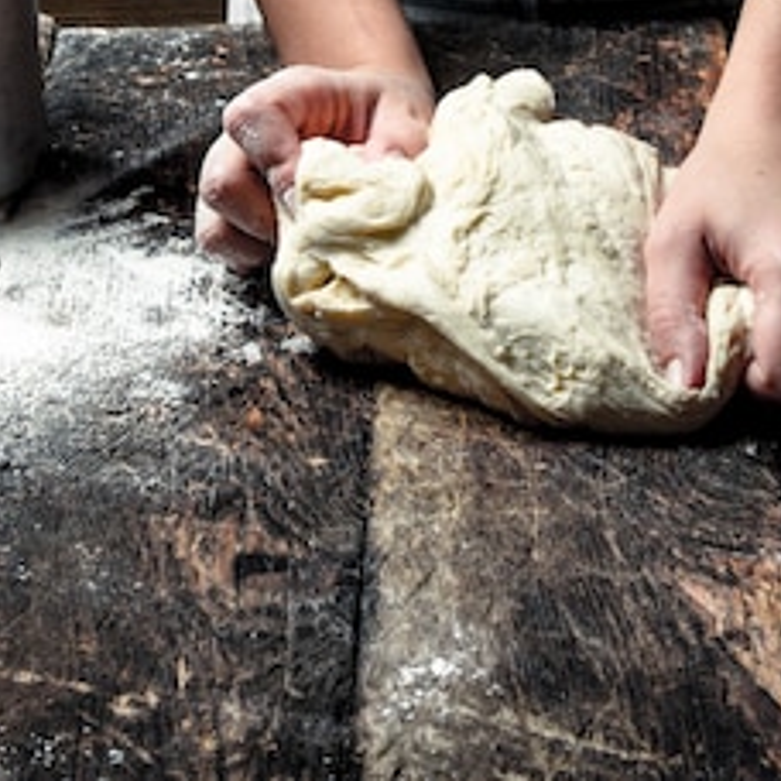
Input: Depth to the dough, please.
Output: ~5.5ft
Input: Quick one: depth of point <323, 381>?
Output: ~5.5ft
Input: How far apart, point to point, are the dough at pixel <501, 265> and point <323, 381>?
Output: ~0.3ft
